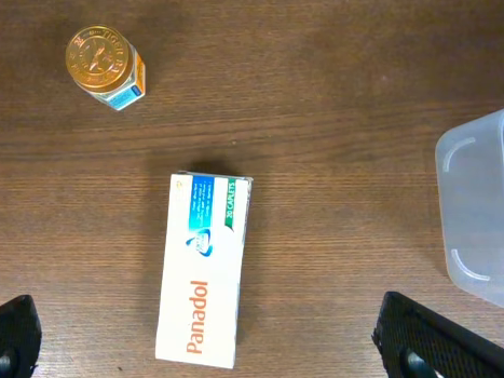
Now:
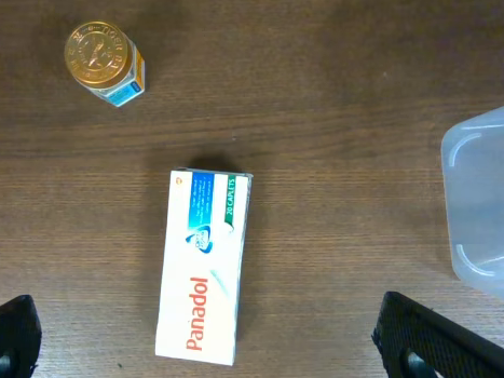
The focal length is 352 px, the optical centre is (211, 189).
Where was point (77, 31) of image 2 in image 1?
[78, 36]
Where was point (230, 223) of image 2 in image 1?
[230, 226]
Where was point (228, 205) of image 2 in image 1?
[228, 209]
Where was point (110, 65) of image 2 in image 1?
[111, 69]
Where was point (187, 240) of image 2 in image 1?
[187, 243]
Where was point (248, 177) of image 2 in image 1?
[248, 181]
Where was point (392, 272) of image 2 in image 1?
[391, 275]
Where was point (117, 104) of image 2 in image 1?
[117, 107]
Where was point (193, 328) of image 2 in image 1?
[193, 332]
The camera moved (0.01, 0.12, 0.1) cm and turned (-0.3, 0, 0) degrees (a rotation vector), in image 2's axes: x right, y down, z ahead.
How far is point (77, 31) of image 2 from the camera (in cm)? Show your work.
Match in image 1: (78, 36)
Lens distortion: small
Without the rotation = (78, 36) rotated by (0.3, 0, 0) degrees = (78, 34)
Parallax in y = 34 - 31 = 3 px, too small to triangulate
Estimated depth ≈ 20.7 cm
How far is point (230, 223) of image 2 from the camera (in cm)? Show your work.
Match in image 1: (230, 226)
Lens distortion: small
Without the rotation = (230, 226) rotated by (0.3, 0, 0) degrees = (230, 224)
Parallax in y = 224 - 223 = 1 px, too small to triangulate
Estimated depth ≈ 22.2 cm
